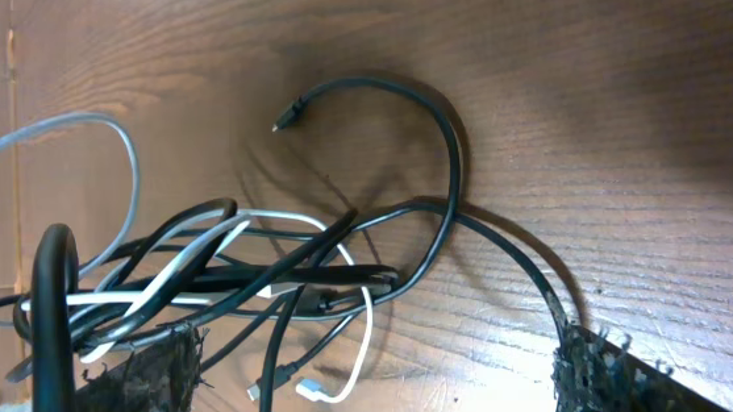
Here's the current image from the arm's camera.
Estimate depth: the surface at (666, 242). Measure in centimeters. Tell me briefly.
Its depth is about 14.6 centimetres.
Depth of the surface at (546, 158) from the viewer (centimeters)? Tell me briefly.
Looks like 17.1 centimetres.
Compared with the surface at (537, 167), is the surface at (59, 26) closer to the camera?
Nope.
The surface at (366, 177) — depth (centimeters)? Tell me briefly.
Looks like 23.4 centimetres.
Depth reading at the surface at (428, 37) (centimeters)? Tell me briefly.
I'd say 20.6 centimetres.
The surface at (678, 225) is how far from the camera (centimeters)? Tell me briefly.
14.4 centimetres.
Distance between the surface at (678, 225) and the surface at (546, 158) please
Measure in centimeters. Tell me briefly.
They're about 5.1 centimetres apart.
What's the spatial distance between the surface at (666, 242) and the surface at (428, 37) (centimeters)? Tell me briefly.
Roughly 13.4 centimetres.
